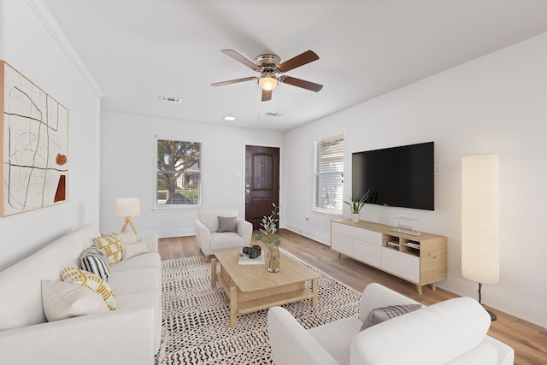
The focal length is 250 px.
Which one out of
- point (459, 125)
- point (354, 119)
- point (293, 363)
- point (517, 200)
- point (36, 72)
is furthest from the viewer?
point (354, 119)

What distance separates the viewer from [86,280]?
164 cm

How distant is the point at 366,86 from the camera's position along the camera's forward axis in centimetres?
360

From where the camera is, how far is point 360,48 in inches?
102

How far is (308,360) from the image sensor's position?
1054 millimetres

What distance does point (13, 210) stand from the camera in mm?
1651

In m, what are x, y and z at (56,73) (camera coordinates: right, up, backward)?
(-2.07, 1.04, -2.40)

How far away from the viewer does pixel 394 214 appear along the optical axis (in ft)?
12.2

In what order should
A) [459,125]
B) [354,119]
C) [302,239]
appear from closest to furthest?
[459,125] < [354,119] < [302,239]

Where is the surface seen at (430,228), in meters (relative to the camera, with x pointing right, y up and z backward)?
(2.03, -0.60, -3.25)

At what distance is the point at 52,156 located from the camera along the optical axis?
2213 millimetres

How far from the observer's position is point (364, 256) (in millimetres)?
3578

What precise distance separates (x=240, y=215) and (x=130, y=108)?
3338 mm

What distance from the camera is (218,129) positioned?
6016 mm

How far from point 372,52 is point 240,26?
1404 millimetres

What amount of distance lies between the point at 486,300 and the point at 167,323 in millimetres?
3280

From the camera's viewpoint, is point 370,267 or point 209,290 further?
point 370,267

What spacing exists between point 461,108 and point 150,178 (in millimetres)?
5501

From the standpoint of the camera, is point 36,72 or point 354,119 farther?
point 354,119

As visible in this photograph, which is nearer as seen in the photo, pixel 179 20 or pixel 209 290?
pixel 179 20

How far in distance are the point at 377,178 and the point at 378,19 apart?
7.54ft

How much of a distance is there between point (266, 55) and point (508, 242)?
3.16m

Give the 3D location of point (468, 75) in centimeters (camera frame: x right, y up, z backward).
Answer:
(222, 122, -286)
